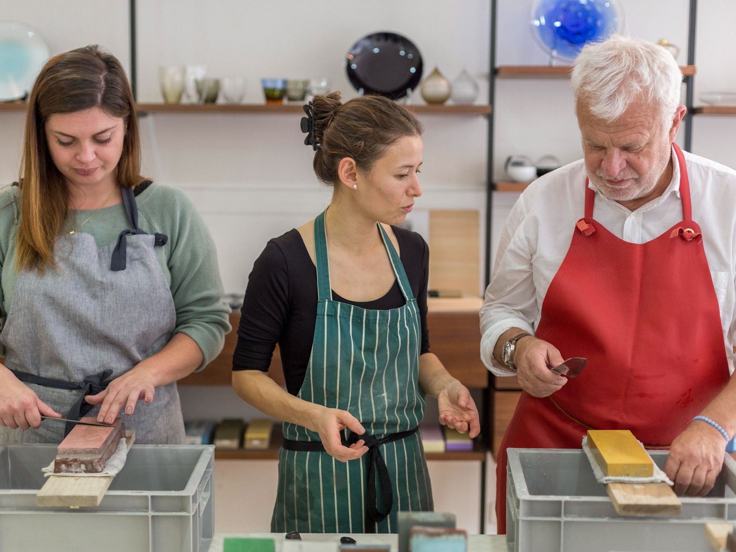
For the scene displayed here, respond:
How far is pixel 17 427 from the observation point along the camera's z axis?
1.40 m

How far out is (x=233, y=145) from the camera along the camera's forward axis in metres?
3.34

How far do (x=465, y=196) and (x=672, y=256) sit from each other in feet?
6.28

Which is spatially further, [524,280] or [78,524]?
[524,280]

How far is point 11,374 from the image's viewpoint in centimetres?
142

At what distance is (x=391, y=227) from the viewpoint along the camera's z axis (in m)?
1.68

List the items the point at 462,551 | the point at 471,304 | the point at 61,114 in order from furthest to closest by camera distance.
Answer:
the point at 471,304 > the point at 61,114 > the point at 462,551

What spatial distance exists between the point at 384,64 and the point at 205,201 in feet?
3.24

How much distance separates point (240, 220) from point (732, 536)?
2.66 m

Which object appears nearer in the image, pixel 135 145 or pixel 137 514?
pixel 137 514

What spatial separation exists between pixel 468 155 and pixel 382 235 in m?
1.83

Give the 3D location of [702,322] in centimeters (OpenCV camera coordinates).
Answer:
(65, 9, 146)

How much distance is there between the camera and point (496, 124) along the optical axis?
3.33 m

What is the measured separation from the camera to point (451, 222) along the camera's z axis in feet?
11.1

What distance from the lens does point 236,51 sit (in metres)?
3.27

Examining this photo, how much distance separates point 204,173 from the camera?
3.35 metres

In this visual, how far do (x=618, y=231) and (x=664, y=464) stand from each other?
487 millimetres

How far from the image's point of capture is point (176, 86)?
10.1 feet

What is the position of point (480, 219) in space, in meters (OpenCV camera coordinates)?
(0.50, -0.25, 3.37)

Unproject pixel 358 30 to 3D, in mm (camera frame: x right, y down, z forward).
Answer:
(-43, -1059, 3264)

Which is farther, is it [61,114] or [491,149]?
[491,149]

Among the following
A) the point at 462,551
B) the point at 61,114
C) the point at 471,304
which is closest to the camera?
the point at 462,551

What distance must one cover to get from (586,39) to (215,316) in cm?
210
